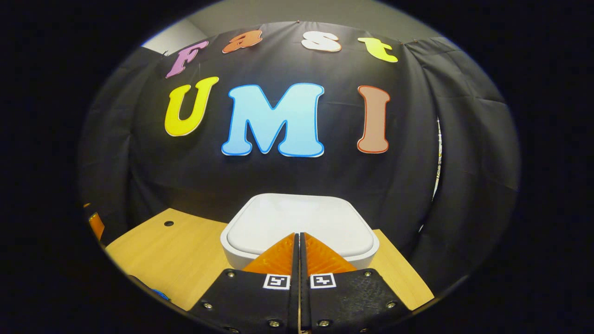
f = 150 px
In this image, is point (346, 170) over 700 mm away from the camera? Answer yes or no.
no

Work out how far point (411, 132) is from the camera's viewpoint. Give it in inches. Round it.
19

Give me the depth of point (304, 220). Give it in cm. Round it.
21

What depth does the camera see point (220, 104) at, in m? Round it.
0.44

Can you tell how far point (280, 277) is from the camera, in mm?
62

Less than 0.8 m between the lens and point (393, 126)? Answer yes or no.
yes

